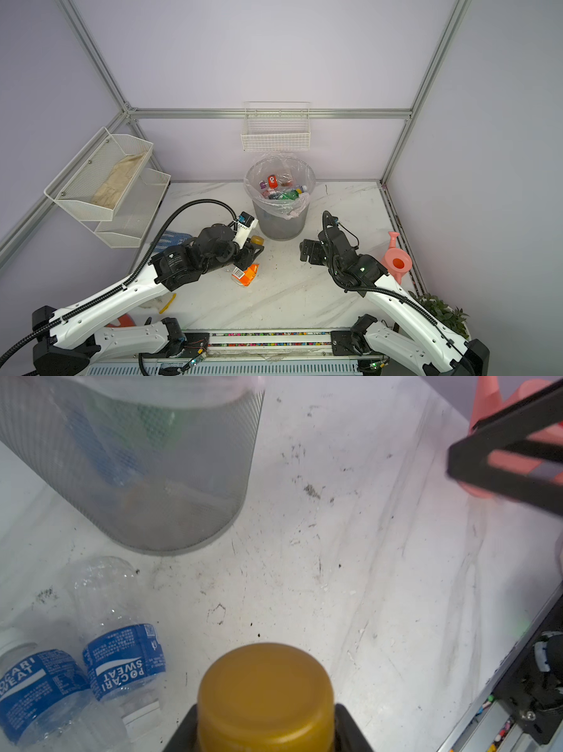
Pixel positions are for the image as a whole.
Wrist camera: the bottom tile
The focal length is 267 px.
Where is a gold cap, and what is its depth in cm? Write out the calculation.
Position in the image: (265, 706)
Endpoints: (198, 723), (333, 723)
Size in pixels = 333 - 198 = 135 px
Physical size ≈ 3.4 cm
Depth = focal length × physical size / size in pixels = 267 × 3.4 / 135 = 6.7 cm
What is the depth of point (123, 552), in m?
0.330
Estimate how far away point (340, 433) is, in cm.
44.1
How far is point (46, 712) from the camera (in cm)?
21.6
